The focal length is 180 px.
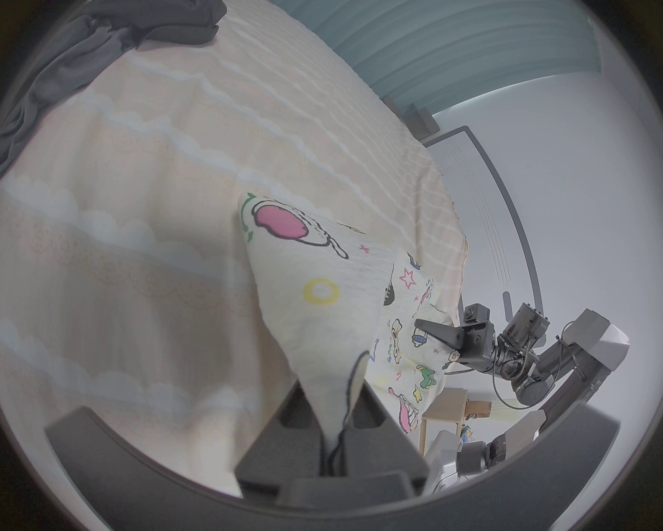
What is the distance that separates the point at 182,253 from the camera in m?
0.084

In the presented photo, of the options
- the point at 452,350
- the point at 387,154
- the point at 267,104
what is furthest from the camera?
the point at 387,154

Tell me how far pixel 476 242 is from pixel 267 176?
109.7 centimetres

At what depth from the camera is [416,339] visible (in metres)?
0.208

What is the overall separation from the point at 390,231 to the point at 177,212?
0.971ft

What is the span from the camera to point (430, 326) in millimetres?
208

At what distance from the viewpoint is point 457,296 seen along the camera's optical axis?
2.025 feet

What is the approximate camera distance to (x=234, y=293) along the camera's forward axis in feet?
0.333

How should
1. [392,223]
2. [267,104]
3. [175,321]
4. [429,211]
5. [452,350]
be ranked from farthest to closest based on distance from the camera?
1. [429,211]
2. [392,223]
3. [452,350]
4. [267,104]
5. [175,321]

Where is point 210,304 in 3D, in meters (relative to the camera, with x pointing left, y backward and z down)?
(0.069, -0.090, 0.022)

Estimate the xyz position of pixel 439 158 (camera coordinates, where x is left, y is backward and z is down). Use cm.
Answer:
(-77.3, -104.6, -76.2)

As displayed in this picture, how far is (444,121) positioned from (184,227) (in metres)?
1.796

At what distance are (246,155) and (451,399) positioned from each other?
3.972ft

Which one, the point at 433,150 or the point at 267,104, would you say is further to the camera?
the point at 433,150

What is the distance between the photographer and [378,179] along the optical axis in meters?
0.332

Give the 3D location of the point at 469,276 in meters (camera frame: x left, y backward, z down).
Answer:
(-0.743, -0.814, 0.061)

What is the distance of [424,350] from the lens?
0.666 feet

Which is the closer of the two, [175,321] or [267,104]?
[175,321]

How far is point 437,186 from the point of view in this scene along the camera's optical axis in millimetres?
663

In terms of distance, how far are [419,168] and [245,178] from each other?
778 mm

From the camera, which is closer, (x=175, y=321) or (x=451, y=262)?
(x=175, y=321)

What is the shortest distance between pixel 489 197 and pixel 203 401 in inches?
52.40

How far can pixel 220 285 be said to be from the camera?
97 mm
